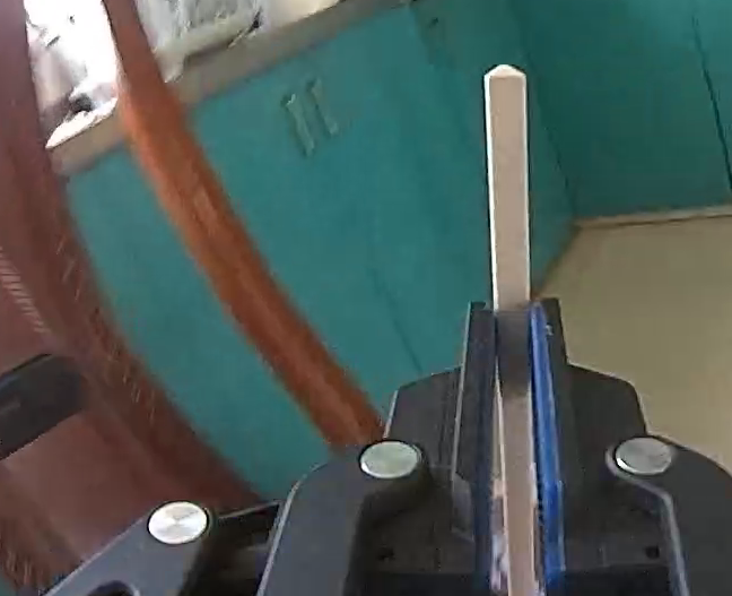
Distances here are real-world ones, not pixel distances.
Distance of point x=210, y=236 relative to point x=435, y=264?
About 89 centimeters, straight-line.
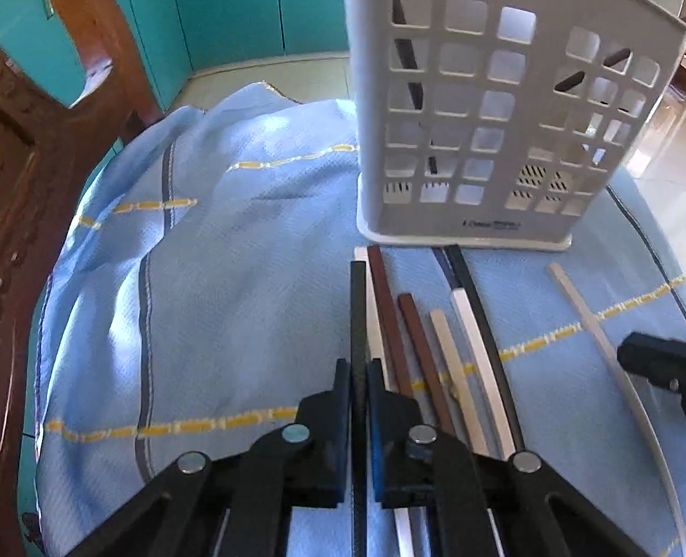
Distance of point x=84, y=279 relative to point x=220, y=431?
About 14 centimeters, straight-line.
